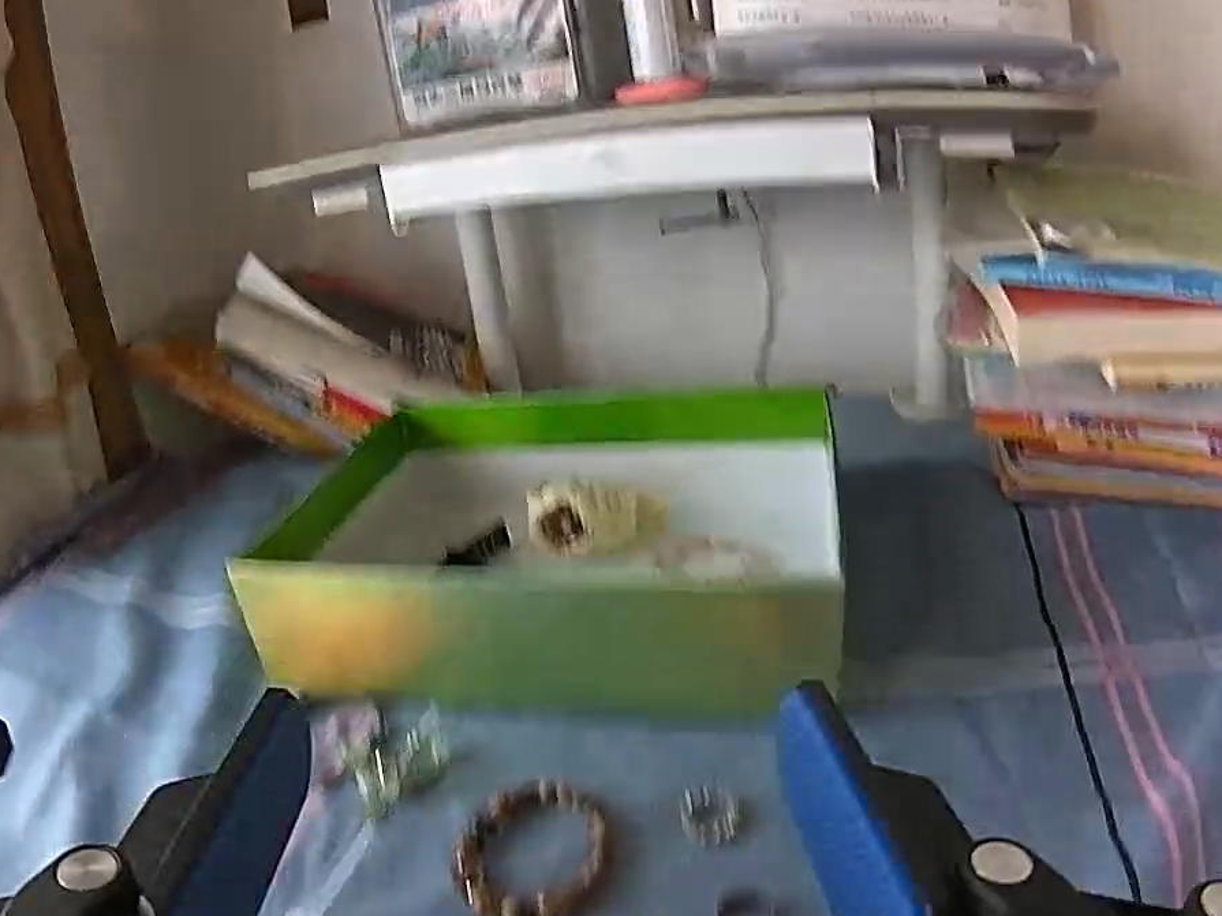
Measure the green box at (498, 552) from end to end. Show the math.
Actual span ≈ 30.4 cm
Opposite edges: (249, 552), (839, 552)
Span in pixels = 839 − 249 = 590 px
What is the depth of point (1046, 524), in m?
0.409
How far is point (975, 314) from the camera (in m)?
0.461
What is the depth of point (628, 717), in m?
0.350
